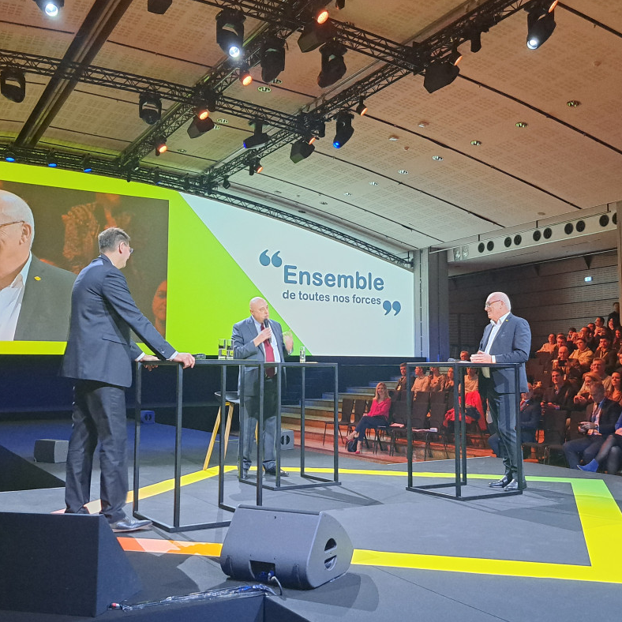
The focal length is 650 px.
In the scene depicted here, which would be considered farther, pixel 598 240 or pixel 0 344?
pixel 598 240

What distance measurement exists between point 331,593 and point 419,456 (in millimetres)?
7318

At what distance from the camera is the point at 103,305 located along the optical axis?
3231mm

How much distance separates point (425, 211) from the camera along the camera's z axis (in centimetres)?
1272

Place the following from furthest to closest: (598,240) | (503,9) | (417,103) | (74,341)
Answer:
(598,240) → (417,103) → (503,9) → (74,341)

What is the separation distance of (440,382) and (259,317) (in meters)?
6.01

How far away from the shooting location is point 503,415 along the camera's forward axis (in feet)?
14.3

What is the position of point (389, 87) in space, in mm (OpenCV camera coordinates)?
(1065, -3026, 8790)

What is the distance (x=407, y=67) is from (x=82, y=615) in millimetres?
7355

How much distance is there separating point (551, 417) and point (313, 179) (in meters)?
6.56

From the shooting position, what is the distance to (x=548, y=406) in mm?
7974

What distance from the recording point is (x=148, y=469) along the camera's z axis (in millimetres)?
5344

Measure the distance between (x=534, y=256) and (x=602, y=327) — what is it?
174 inches

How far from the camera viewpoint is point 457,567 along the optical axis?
8.24 feet

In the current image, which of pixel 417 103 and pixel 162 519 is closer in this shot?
pixel 162 519

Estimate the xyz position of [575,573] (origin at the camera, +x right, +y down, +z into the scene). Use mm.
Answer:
(1009, 999, 2430)

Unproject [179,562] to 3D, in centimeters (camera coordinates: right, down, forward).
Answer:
(-53, 102, 262)

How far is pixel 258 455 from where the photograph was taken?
3.26 metres

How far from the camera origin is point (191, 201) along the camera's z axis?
12.1 metres

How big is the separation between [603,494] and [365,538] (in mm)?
1927

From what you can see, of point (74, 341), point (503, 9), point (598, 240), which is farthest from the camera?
point (598, 240)

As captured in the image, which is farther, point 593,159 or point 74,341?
point 593,159

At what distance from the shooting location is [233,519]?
2443 millimetres
